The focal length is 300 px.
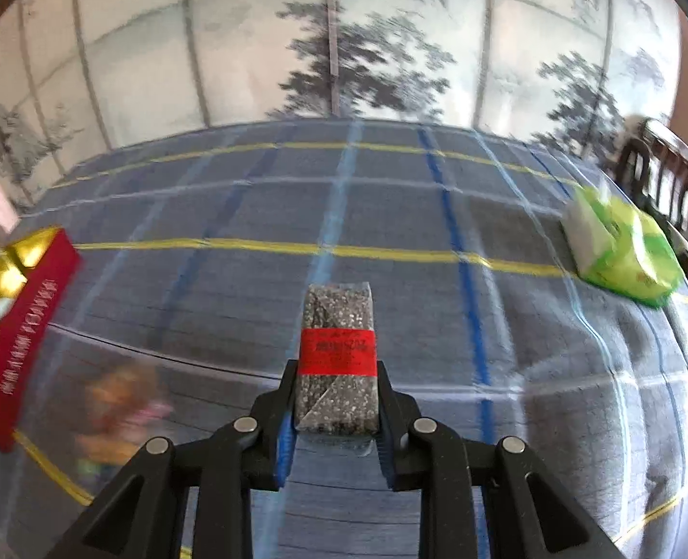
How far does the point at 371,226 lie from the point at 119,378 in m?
0.216

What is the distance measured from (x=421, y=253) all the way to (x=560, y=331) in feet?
0.397

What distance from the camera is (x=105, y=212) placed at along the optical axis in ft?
0.972

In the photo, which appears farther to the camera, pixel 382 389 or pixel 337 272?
pixel 337 272

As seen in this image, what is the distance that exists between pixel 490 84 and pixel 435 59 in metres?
0.209

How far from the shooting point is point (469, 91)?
2.554 ft

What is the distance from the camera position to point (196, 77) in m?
0.766

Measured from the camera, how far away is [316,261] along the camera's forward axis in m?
0.217

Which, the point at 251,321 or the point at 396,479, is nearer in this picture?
the point at 396,479

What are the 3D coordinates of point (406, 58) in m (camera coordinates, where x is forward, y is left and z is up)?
(0.710, -0.198, 0.680)

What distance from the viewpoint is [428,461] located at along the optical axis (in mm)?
65

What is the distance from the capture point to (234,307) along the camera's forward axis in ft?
0.614

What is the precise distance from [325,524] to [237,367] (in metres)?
0.099

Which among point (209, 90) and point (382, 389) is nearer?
point (382, 389)

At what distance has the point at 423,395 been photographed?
145 mm

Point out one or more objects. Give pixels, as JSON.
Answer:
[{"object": "tin", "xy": [17, 323]}, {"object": "green tissue pack", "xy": [624, 251]}, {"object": "red band", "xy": [337, 347]}]

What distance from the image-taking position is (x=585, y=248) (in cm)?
19.7

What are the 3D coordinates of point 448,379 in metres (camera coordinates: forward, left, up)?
(0.151, -0.058, -0.055)
